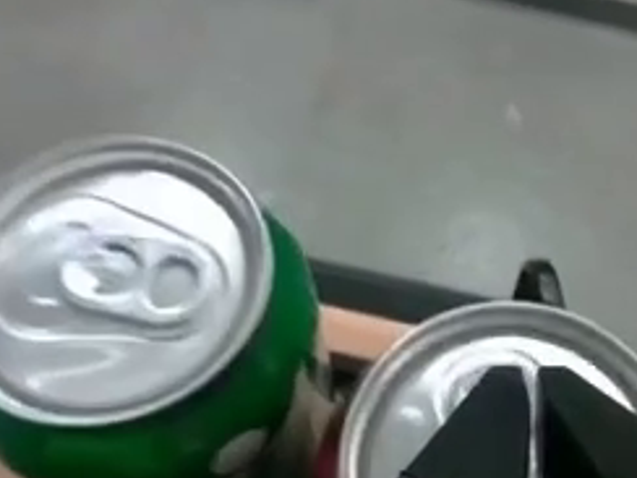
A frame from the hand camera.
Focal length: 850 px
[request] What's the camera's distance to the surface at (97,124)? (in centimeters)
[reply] approximately 144.5 centimeters
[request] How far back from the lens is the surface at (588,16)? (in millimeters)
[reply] approximately 1472 millimeters
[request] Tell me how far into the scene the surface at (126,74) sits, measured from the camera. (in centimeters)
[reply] approximately 149.5 centimeters
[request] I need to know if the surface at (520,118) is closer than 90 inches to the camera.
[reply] yes
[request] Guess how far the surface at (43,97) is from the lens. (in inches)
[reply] approximately 58.4 inches
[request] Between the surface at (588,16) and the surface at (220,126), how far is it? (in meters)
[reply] approximately 0.673 meters
